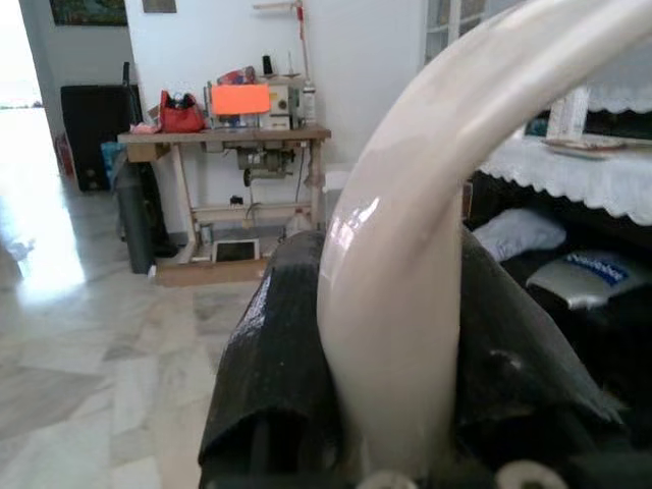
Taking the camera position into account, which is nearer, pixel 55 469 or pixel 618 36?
pixel 618 36

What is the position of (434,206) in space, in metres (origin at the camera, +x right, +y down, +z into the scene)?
(0.019, -0.005, 0.070)

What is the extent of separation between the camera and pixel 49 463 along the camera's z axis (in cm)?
96.8

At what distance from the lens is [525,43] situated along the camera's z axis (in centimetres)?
6.5

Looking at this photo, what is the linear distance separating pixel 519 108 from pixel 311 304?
46 mm

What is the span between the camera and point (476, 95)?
67 mm

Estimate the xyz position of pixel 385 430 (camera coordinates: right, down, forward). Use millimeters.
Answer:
(9, 29, 62)

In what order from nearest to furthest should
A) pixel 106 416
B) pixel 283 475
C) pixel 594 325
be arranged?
pixel 283 475, pixel 594 325, pixel 106 416

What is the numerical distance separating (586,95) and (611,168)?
0.962ft

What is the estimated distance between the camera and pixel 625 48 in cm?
6.3

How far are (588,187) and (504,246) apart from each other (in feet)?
0.768

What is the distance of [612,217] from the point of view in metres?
0.834

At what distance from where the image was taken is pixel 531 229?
1.051m

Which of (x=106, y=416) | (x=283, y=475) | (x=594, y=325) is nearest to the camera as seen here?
(x=283, y=475)

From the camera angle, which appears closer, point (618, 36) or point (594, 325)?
point (618, 36)

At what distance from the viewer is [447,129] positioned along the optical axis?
0.069 metres

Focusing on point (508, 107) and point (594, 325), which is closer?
point (508, 107)

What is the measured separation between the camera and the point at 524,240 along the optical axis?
1.040 metres

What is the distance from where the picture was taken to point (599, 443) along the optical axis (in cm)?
6.6

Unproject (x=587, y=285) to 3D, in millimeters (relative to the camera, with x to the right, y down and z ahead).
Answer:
(537, 99, 846)

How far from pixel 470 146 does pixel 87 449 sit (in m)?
1.233

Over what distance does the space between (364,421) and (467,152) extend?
4.6 centimetres

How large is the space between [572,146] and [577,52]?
101.6 centimetres
